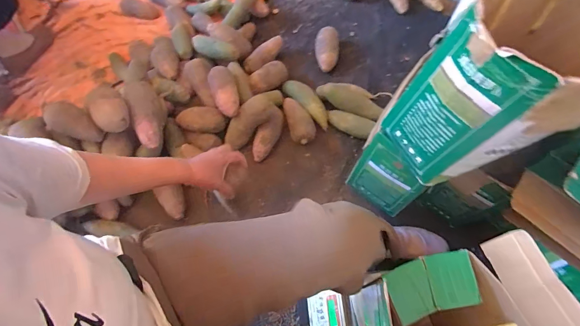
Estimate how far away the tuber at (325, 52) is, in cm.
106.8
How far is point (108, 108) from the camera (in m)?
0.72
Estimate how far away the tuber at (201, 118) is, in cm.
89.1
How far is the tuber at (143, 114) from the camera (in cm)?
79.7
